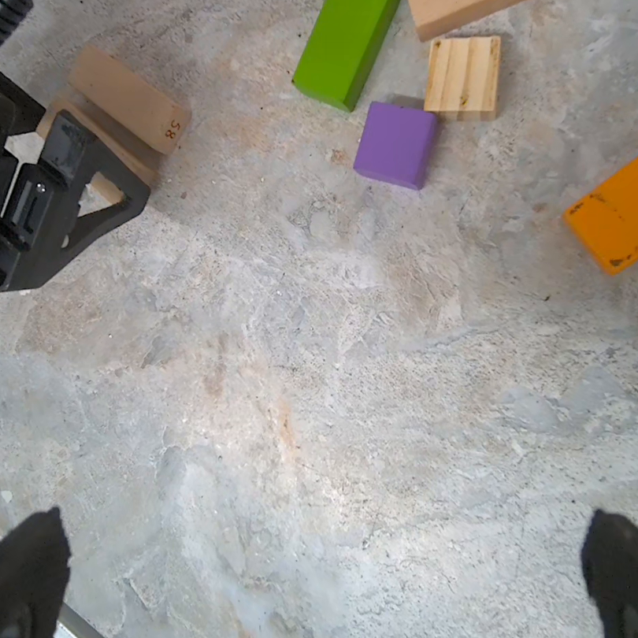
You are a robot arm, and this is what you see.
Looking at the picture, would you say the green bar is left or right of the ridged tan square?
Left
Is the purple cube at (395, 145) narrow enough to grasp if the fingers open to 0.07 m?
Yep
which way does the green bar move in the image to get to the purple cube at (395, 145), up or down?
Down
I need to know whether the ridged tan square is narrow enough for fingers that open to 0.067 m. Is it?
Yep
